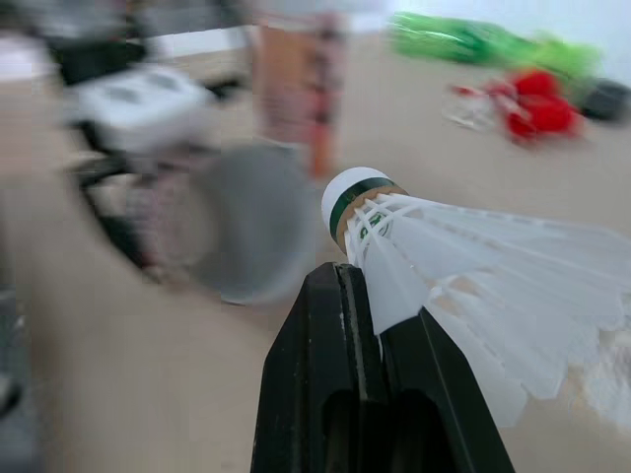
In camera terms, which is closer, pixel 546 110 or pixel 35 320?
pixel 35 320

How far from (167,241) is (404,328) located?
0.140 m

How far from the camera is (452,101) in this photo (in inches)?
20.35

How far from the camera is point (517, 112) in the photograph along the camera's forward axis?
1.524 feet

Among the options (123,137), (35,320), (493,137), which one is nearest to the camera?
(123,137)

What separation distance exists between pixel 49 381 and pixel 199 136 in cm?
16.2

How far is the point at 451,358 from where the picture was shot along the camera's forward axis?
63 mm

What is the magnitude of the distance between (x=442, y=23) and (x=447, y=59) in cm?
6.0

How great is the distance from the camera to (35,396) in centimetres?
20.7

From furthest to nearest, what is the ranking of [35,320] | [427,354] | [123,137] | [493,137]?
[493,137] → [35,320] → [123,137] → [427,354]

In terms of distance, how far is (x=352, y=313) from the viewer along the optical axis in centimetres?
6.8

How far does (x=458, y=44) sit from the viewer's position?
0.649 meters

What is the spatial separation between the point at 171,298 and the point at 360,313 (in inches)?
8.49

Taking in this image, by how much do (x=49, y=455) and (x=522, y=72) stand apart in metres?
0.646

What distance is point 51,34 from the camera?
196 millimetres

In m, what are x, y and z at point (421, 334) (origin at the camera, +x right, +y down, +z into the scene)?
(0.017, 0.016, 0.065)

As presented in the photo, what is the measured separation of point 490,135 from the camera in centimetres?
44.7

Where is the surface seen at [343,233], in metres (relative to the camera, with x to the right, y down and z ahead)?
(0.007, -0.001, 0.104)

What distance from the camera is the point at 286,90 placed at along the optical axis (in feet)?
0.940

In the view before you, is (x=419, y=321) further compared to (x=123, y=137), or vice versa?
(x=123, y=137)

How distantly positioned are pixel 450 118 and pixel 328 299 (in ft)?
1.514

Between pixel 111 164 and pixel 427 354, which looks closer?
pixel 427 354

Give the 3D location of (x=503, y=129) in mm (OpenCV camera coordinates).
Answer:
(222, -130, 461)
